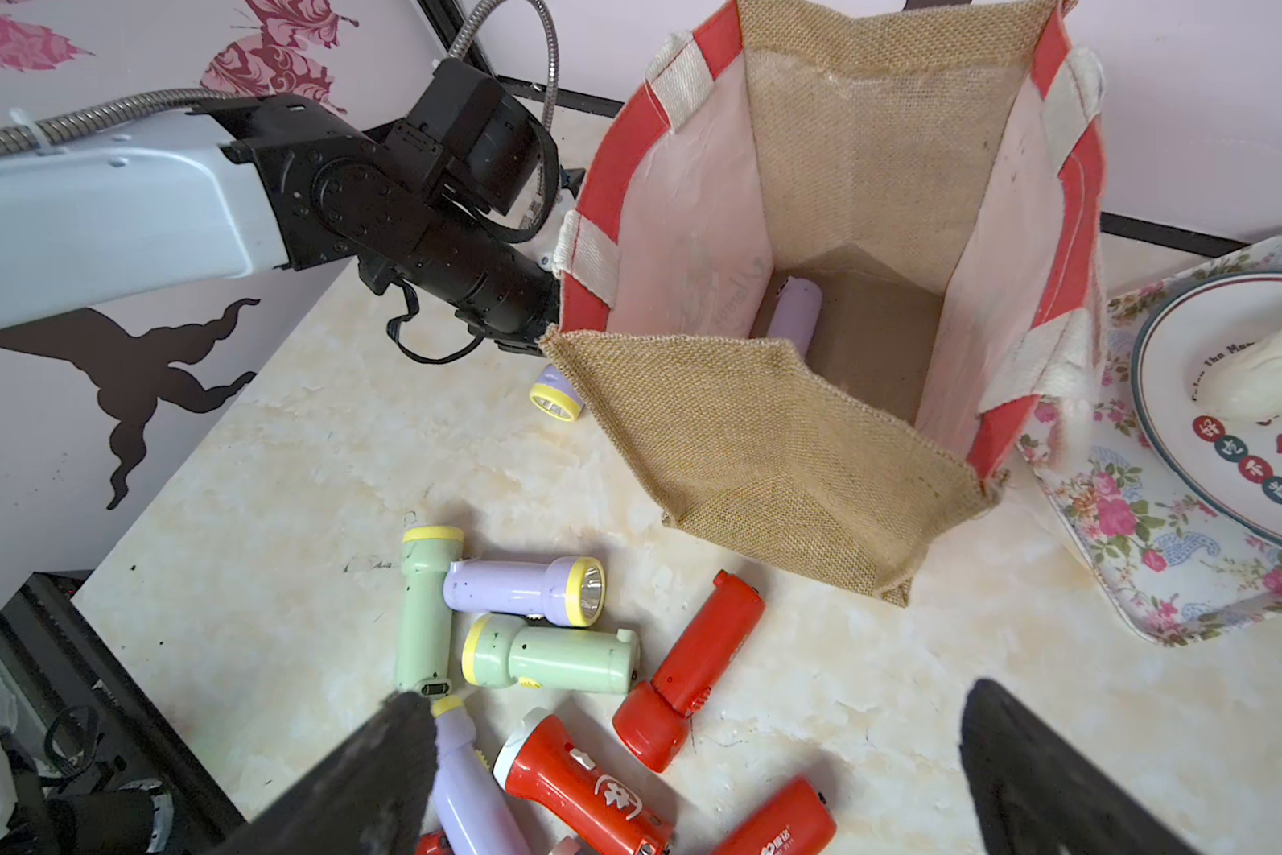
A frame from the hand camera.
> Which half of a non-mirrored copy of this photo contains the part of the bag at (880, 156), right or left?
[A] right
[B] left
[A]
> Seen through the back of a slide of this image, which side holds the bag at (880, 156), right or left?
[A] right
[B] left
[B]
